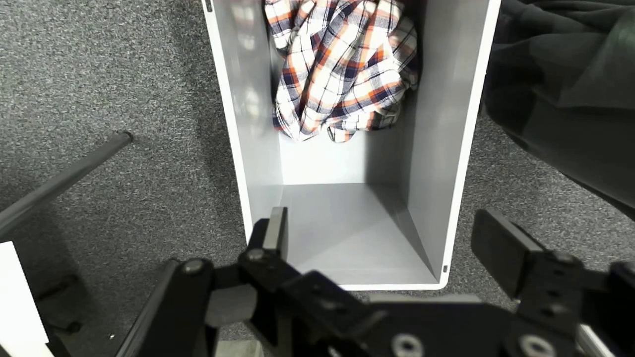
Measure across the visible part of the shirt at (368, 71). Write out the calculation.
Actual size ≈ 29.8 cm
Edges: (282, 71), (417, 71)
Size in the image = 417 − 282 = 135 px
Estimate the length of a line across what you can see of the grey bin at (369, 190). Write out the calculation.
Actual size ≈ 38.5 cm
Edges: (231, 145), (470, 145)
Size in the image = 470 − 231 = 239 px
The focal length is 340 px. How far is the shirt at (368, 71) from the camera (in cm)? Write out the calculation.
Depth = focal length × actual size ÷ size in the image = 340 × 29.8 ÷ 135 = 75.1 cm
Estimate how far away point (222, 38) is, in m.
0.483
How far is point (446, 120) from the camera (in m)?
0.615
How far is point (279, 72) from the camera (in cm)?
90.6
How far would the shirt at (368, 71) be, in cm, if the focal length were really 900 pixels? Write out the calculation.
Depth = focal length × actual size ÷ size in the image = 900 × 29.8 ÷ 135 = 198.7 cm
